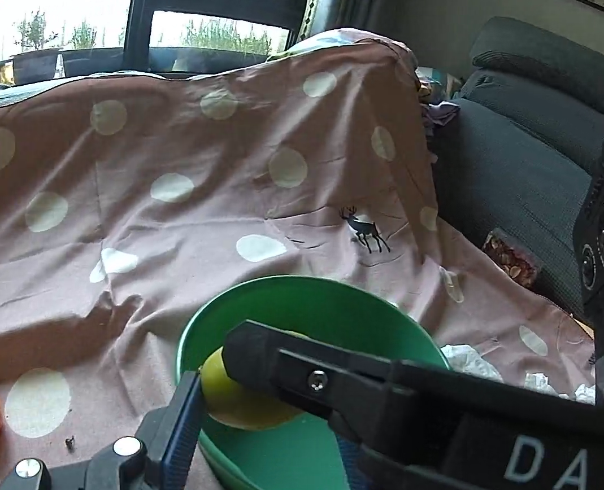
Of pixel (x=31, y=292) and pixel (x=124, y=481), the one nearer the lens is pixel (x=124, y=481).
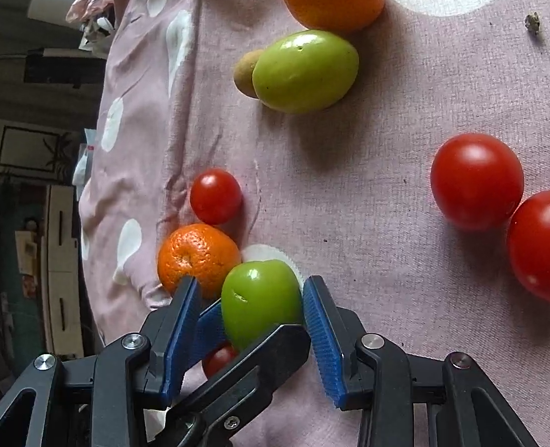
Of pixel (x=182, y=76) and pixel (x=22, y=111), the one nearer the lens is pixel (x=182, y=76).
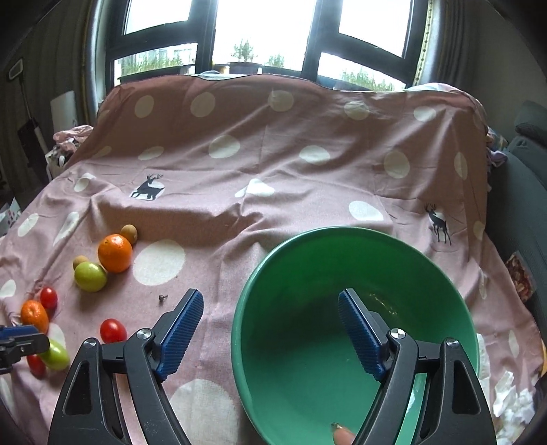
Of pixel (x=365, y=184) and pixel (x=240, y=298), the one nearer the lens is pixel (x=240, y=298).
